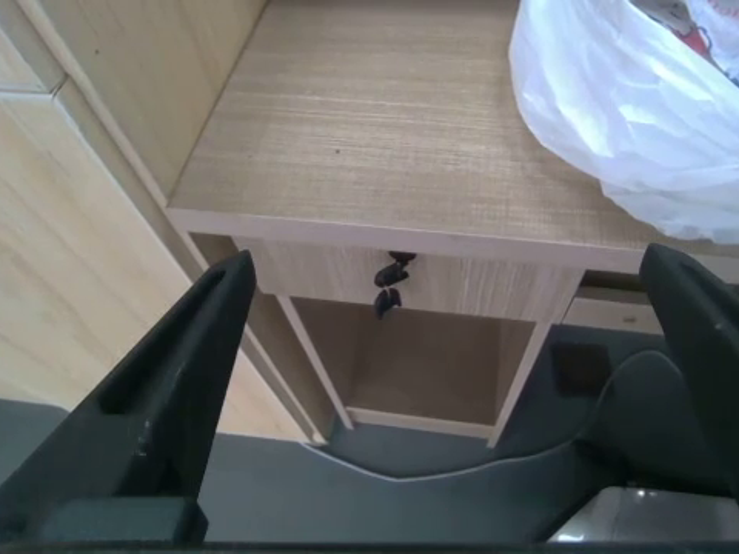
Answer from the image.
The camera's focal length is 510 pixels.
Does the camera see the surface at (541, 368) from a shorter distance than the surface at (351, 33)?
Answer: no
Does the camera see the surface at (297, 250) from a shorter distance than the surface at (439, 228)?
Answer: no
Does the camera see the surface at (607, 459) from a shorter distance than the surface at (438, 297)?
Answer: no
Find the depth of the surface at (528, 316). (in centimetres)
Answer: That's 44.7 centimeters.
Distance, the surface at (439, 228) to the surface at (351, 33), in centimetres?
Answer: Roughly 23.9 centimeters.
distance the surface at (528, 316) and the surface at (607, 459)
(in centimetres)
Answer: I get 58.7 centimeters.
